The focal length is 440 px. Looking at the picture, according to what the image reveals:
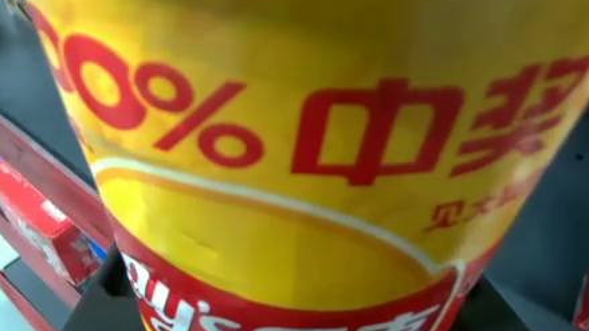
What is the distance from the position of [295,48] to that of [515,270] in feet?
1.00

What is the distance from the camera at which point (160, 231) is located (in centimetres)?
5.0

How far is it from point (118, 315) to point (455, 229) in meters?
0.06

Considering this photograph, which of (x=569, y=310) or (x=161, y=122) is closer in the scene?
(x=161, y=122)

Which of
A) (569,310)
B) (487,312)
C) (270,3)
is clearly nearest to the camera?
(270,3)

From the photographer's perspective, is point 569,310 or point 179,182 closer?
point 179,182

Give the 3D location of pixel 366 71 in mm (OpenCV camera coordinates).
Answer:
(6, -8, 37)

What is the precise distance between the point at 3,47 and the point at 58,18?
1.780 ft

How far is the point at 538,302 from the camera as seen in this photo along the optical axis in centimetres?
27.8

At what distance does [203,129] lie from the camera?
0.133 feet

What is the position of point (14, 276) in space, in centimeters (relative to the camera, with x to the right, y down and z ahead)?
(-68.6, 27.3, 98.7)

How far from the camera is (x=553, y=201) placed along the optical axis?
34.1cm

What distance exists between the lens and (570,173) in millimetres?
356

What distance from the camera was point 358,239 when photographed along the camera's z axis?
1.91 inches

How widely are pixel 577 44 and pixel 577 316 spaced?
0.882ft

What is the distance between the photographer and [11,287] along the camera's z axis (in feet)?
3.21

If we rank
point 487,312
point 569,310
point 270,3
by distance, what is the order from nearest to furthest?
point 270,3 → point 487,312 → point 569,310

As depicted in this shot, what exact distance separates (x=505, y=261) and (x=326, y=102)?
30.2 cm

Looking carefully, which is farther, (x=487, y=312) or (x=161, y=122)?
(x=487, y=312)

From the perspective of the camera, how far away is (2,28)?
0.49 meters

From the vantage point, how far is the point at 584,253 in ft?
0.99

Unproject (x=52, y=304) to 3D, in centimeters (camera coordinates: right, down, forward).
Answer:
(-55.2, 32.0, 93.1)

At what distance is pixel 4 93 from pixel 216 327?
1.504 feet
